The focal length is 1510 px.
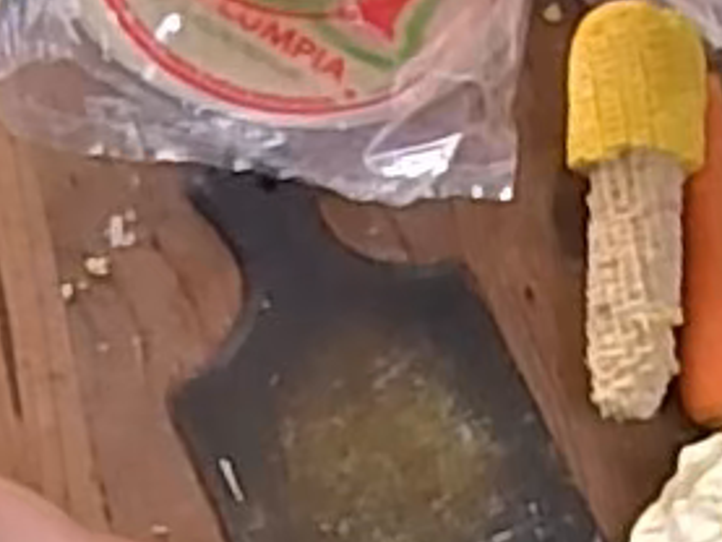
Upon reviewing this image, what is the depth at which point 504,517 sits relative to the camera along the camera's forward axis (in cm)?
63.3

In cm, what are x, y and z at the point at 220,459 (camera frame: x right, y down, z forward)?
(-5.9, 7.9, 63.2)

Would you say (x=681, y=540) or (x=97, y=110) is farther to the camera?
(x=97, y=110)

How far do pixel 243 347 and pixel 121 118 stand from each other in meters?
0.114

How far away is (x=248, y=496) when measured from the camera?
0.630 metres

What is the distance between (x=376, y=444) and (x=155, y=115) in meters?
0.174

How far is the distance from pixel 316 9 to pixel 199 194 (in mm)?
99

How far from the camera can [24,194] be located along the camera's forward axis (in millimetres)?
658

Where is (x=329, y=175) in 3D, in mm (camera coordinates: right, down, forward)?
(-13, -41, 657)

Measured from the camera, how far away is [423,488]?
635mm

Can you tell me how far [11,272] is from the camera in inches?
25.51

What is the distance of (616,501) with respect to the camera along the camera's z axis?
0.645 meters

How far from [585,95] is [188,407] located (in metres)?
0.215

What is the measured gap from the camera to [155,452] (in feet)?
2.097

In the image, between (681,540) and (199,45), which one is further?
(199,45)

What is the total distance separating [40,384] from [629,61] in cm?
28.6

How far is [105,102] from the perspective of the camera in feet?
2.183

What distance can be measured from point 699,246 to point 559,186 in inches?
2.76

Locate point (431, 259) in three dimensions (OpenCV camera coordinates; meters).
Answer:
(0.032, -0.005, 0.679)

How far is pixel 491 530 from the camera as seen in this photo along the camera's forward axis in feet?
2.070
